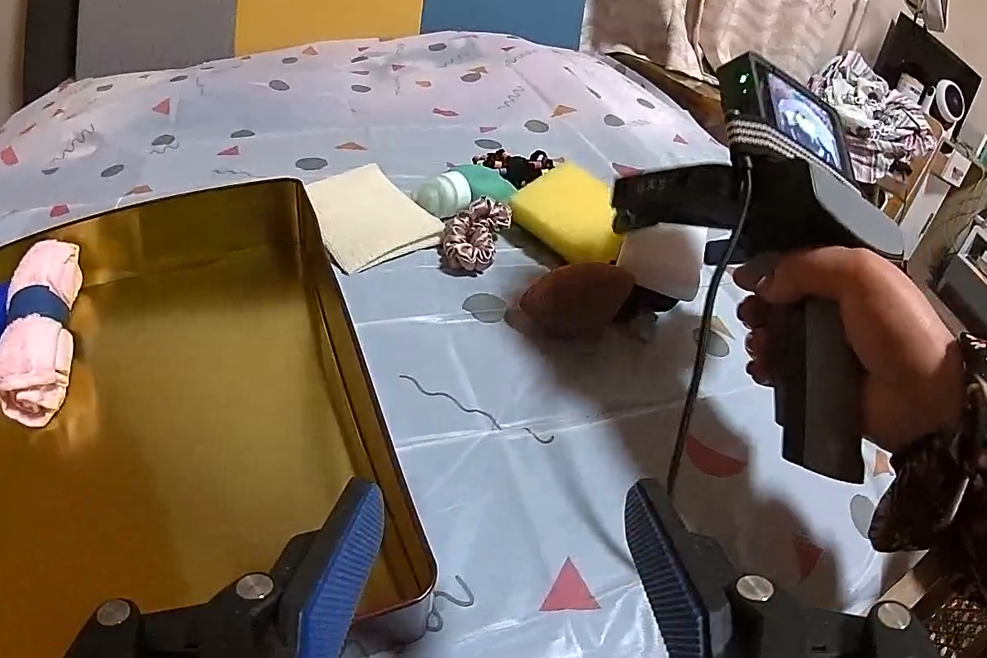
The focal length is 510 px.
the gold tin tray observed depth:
21.7 cm
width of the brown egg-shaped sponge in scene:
5.8 cm
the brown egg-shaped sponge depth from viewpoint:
30.2 cm
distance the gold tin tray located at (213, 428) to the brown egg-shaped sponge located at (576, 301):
21.4 cm
